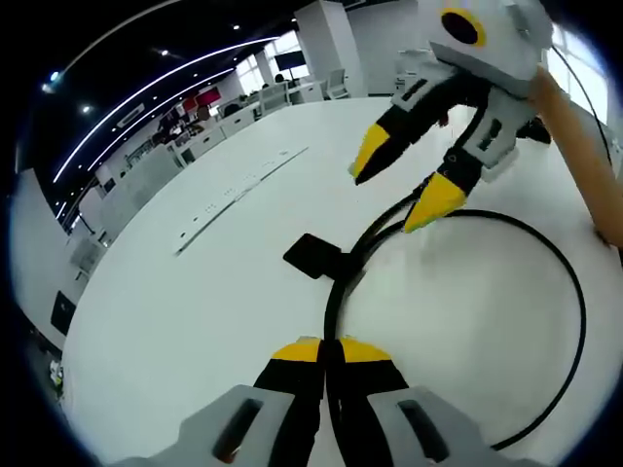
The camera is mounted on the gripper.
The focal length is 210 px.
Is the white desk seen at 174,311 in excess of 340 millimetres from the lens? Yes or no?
no

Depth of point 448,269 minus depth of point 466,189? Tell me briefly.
Looks like 36 millimetres.

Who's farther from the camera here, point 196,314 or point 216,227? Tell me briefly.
It's point 216,227.

